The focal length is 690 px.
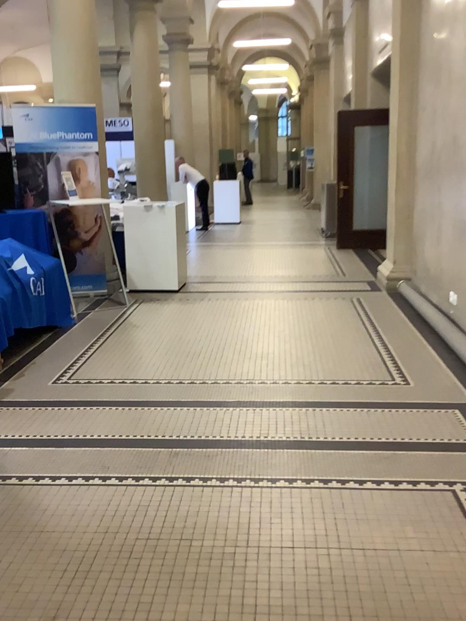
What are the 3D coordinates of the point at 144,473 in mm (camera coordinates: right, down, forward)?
(-420, 774, 3272)

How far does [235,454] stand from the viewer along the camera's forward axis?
347 cm

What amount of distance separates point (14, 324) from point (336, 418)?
8.10ft

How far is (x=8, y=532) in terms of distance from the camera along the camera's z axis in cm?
276

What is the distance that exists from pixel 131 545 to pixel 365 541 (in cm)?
89

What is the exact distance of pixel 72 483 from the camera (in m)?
3.17

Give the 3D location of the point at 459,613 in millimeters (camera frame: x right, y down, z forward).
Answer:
(728, 974, 2244)

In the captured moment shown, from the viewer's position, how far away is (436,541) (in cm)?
264

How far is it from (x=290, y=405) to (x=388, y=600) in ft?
5.99

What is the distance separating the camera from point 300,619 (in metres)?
2.23

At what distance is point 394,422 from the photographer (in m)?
3.80

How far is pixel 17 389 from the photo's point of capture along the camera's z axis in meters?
4.40

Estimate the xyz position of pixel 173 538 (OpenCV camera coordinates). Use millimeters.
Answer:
(-231, 889, 2701)

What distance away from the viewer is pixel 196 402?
4193 millimetres

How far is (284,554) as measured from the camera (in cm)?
258
